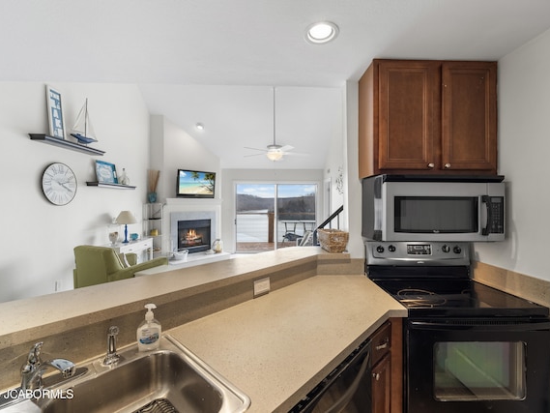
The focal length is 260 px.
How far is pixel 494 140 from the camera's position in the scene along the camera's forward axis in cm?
164

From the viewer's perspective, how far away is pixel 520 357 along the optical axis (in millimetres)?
1286

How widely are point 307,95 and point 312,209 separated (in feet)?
11.3

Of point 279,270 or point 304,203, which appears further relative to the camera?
point 304,203

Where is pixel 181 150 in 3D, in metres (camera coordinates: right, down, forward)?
(-2.06, -1.23, 5.80)

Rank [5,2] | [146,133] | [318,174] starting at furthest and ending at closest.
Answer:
[318,174] → [146,133] → [5,2]

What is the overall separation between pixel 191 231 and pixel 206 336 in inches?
202

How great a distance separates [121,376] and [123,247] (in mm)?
3664

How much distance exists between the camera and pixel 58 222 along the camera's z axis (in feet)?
10.5

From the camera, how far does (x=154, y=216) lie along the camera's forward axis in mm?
5468

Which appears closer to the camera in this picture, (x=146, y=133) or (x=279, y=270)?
(x=279, y=270)

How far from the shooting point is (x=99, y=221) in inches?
155

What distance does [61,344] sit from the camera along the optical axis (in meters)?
0.82

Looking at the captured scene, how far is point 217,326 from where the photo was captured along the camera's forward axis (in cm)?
111

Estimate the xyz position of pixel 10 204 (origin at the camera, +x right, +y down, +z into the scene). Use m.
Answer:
(-2.65, -0.02, 2.64)

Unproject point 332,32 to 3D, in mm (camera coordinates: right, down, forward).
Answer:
(281, -858, 1303)

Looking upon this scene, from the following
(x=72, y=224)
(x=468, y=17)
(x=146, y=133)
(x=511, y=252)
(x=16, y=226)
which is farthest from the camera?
(x=146, y=133)

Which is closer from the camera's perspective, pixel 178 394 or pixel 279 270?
pixel 178 394

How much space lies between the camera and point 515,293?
151 cm

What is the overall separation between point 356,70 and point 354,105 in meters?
0.24

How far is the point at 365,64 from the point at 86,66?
1.70 meters

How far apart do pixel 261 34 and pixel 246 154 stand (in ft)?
17.1

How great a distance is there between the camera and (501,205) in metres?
1.54
